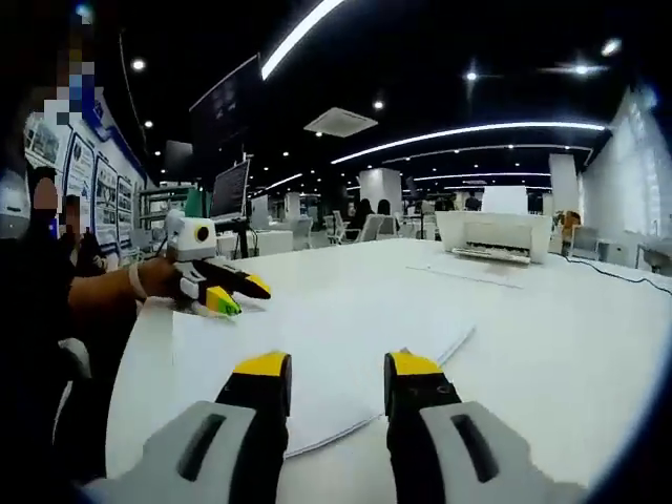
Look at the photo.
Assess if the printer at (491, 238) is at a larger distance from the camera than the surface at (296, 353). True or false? True
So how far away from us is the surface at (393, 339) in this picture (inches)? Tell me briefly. In camera coordinates, the surface at (393, 339) has a depth of 8.4 in.
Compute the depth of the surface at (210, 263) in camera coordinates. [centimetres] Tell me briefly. Relative to the camera, the surface at (210, 263) sits at a depth of 29.5 cm.
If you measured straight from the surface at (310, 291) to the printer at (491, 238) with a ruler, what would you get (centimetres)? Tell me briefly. The estimated distance from the printer at (491, 238) to the surface at (310, 291) is 62.1 cm.
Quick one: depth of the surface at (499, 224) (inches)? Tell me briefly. The distance from the camera to the surface at (499, 224) is 21.7 in.
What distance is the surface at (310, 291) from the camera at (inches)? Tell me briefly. The depth of the surface at (310, 291) is 15.2 in.
